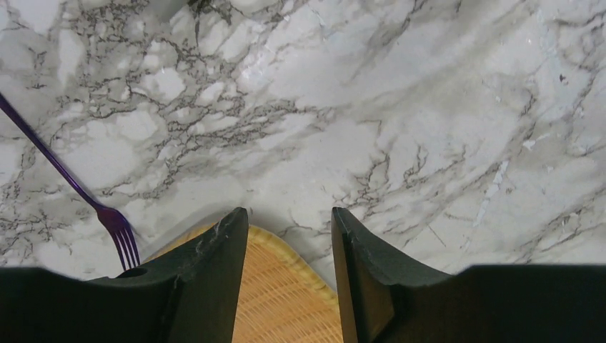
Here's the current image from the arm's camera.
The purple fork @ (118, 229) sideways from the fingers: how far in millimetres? 166 millimetres to the left
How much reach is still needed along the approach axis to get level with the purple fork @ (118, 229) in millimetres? 64 millimetres
